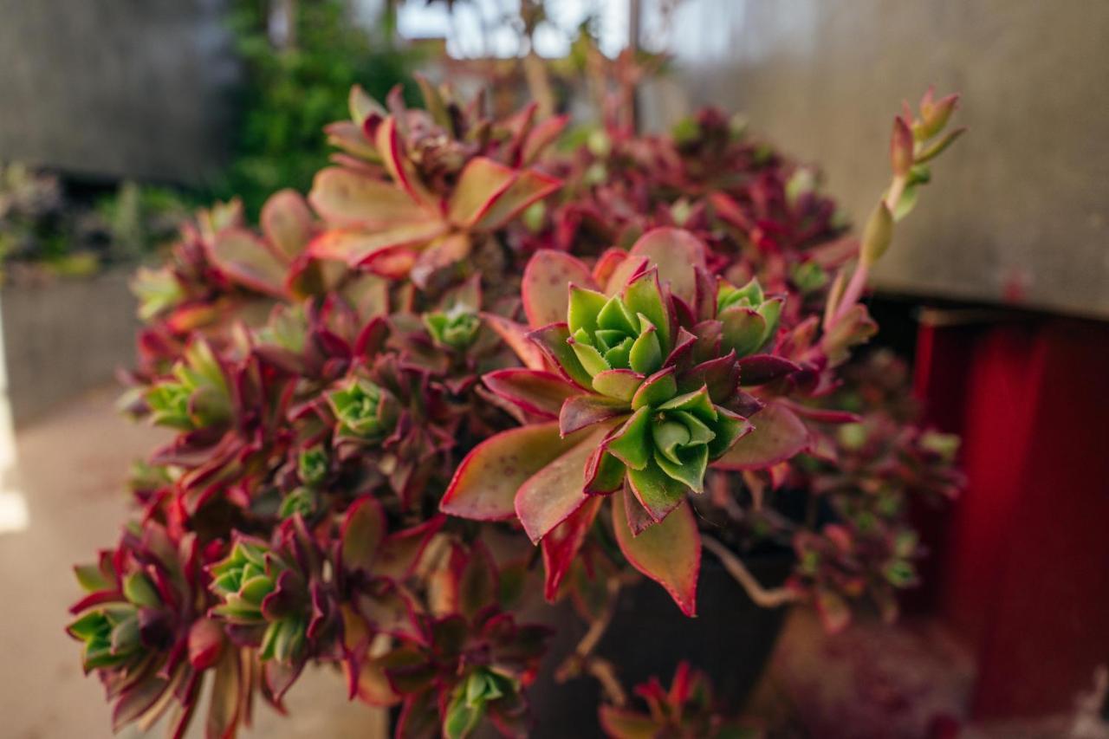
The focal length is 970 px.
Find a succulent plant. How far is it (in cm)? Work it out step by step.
Position in the image: (496, 413)
Edges: (83, 573), (949, 140)
Size in the image = √((949 − 83)² + (573 − 140)²) = 968 px
True size ≈ 36.3 cm
Depth = focal length × true size / size in the image = 970 × 36.3 / 968 = 36.4 cm
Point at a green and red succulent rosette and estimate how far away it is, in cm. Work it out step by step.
Position in the image: (630, 405)
Edges: (547, 592), (710, 275)
Size in the image = √((710 − 547)² + (592 − 275)²) = 356 px
True size ≈ 10.3 cm
Depth = focal length × true size / size in the image = 970 × 10.3 / 356 = 28.1 cm
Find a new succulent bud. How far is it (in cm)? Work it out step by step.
Position in the image: (262, 598)
Edges: (232, 546), (296, 656)
Size in the image = √((296 − 232)² + (656 − 546)²) = 127 px
True size ≈ 4.2 cm
Depth = focal length × true size / size in the image = 970 × 4.2 / 127 = 32.1 cm
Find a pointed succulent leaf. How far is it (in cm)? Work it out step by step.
Position in the image: (502, 470)
Edges: (446, 513), (557, 430)
Size in the image = √((557 − 446)² + (513 − 430)²) = 139 px
True size ≈ 4.3 cm
Depth = focal length × true size / size in the image = 970 × 4.3 / 139 = 30.0 cm
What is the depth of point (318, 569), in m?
0.34
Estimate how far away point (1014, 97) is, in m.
0.51
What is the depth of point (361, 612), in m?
0.34
